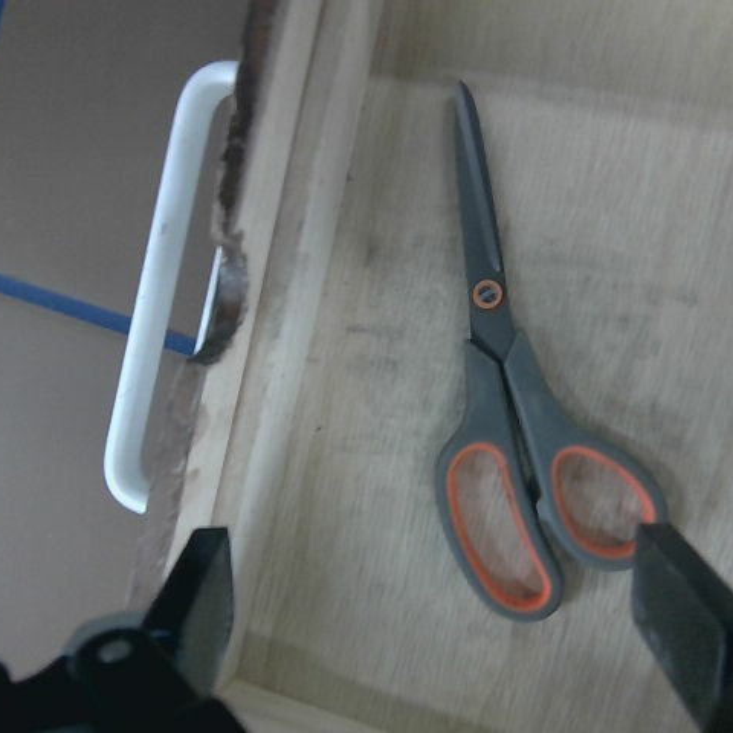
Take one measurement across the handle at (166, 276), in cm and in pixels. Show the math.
Physical size ≈ 15.8 cm
Endpoints: (120, 501), (211, 63)
Apparent size = sqrt((211 - 120)^2 + (501 - 63)^2) = 447 px
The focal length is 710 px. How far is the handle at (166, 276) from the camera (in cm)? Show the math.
Distance from the camera = focal length * physical size / apparent size = 710 * 15.8 / 447 = 25.1 cm
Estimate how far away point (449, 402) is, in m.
0.270
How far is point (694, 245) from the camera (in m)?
0.251
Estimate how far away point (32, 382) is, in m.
0.386
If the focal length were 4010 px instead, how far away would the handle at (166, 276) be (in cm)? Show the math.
Distance from the camera = focal length * physical size / apparent size = 4010 * 15.8 / 447 = 141.7 cm
